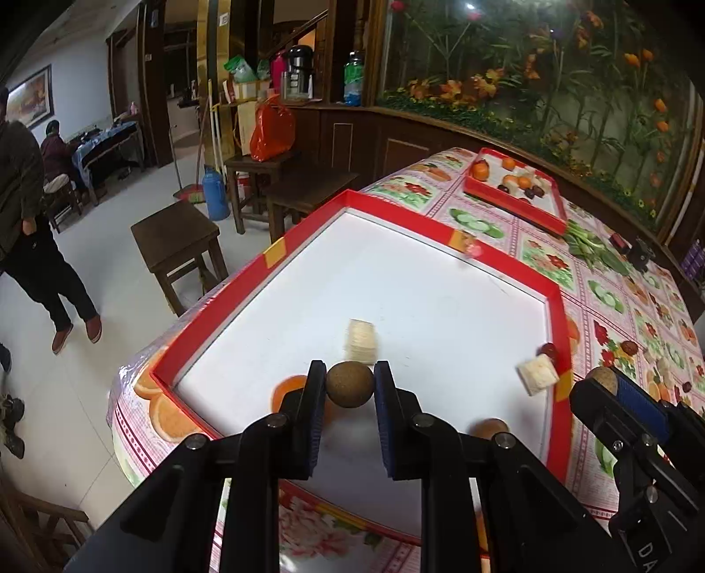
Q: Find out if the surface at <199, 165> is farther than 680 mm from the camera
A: Yes
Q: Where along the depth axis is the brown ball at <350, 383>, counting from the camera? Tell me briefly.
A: About 107 mm from the camera.
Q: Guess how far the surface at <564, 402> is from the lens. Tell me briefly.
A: About 138 mm from the camera.
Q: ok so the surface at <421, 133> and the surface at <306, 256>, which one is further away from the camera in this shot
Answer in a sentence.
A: That would be the surface at <421, 133>.
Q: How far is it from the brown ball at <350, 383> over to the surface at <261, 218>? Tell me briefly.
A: Looks like 1501 mm.
